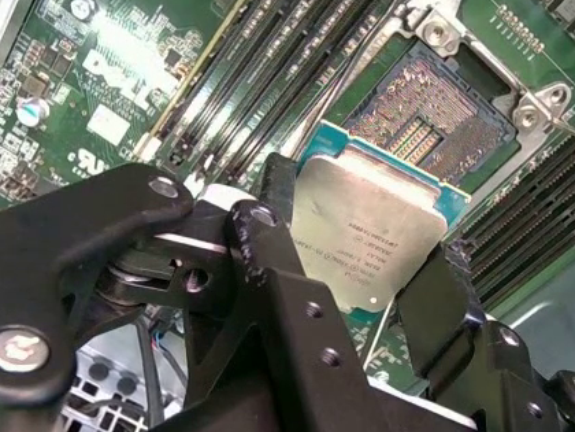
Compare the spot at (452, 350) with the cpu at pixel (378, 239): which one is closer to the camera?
The spot at (452, 350).
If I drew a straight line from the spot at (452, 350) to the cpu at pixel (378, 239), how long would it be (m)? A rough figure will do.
I'd say 0.04 metres.
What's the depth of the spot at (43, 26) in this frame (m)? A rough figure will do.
0.20 metres, roughly.
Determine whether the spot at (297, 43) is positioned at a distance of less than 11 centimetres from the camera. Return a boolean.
false
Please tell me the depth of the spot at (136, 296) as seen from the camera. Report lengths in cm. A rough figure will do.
About 11 centimetres from the camera.
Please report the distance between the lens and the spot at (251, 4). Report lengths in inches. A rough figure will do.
Looks like 7 inches.
